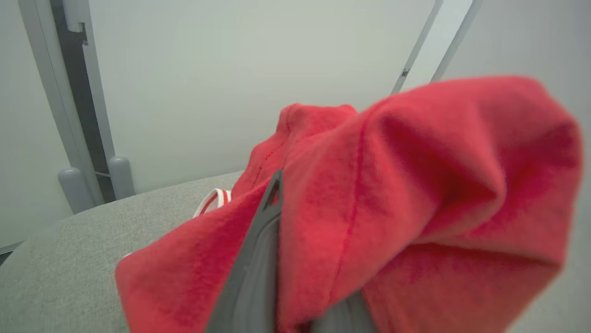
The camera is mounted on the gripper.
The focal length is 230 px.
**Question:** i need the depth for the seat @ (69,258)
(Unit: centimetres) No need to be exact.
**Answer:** 22 centimetres.

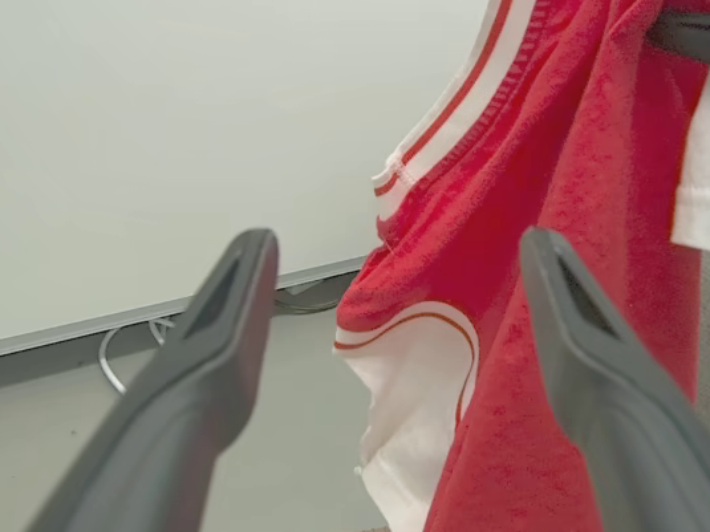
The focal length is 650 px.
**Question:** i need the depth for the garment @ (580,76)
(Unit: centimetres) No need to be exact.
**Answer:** 18 centimetres.

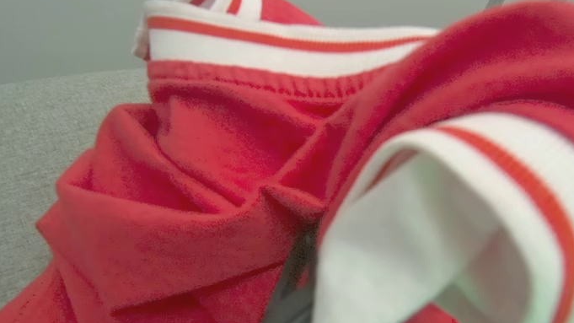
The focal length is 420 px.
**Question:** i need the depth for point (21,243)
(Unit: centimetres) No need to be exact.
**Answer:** 17 centimetres.

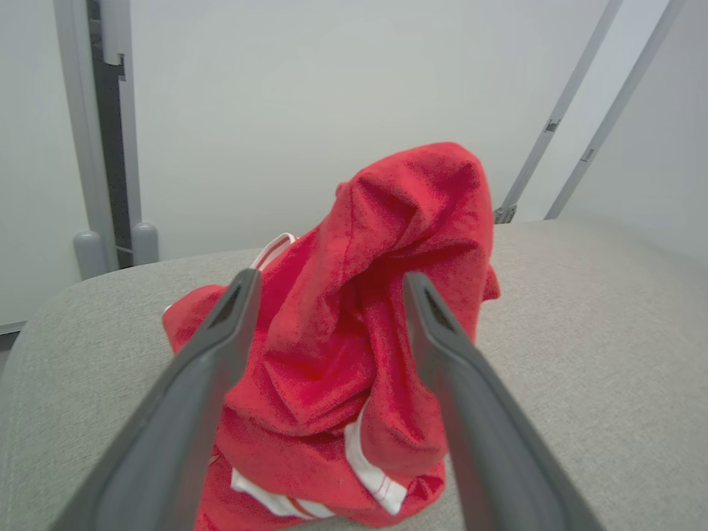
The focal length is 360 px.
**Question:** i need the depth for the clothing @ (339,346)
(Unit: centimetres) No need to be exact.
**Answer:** 16 centimetres.

